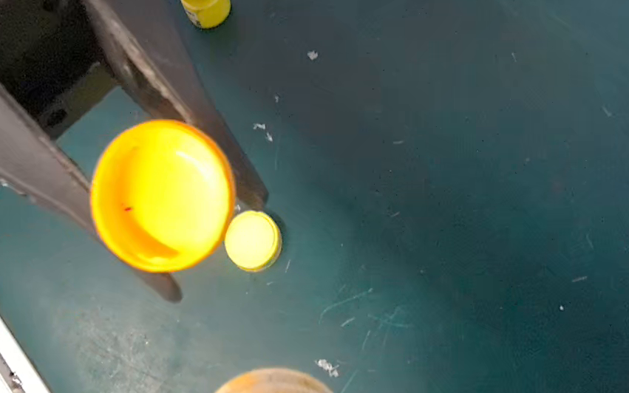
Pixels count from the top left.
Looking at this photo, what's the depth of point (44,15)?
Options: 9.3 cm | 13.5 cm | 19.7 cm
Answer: 13.5 cm
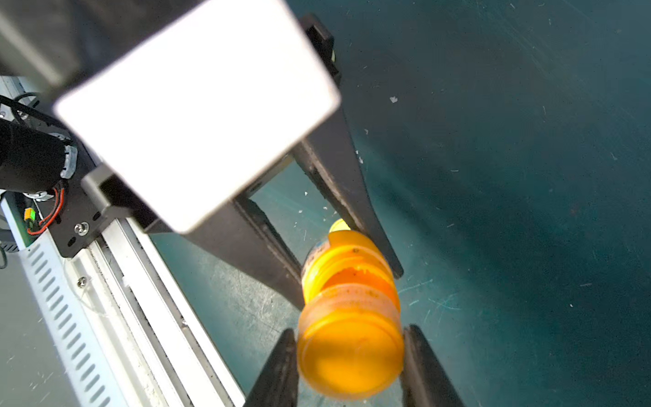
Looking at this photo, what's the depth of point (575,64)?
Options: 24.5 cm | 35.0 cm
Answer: 24.5 cm
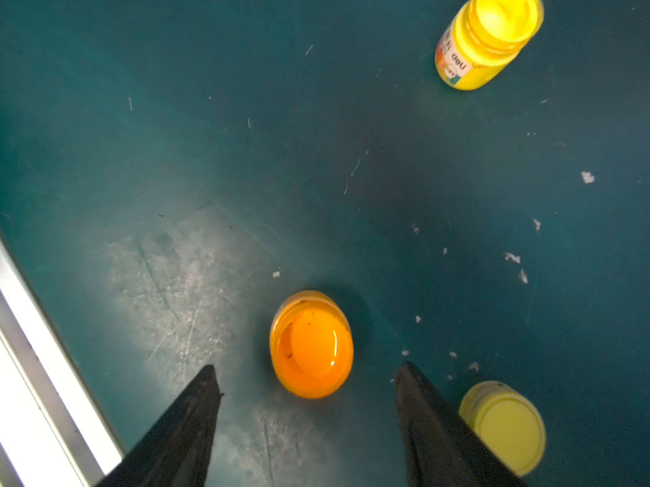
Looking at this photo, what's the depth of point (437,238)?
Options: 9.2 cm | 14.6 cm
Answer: 14.6 cm
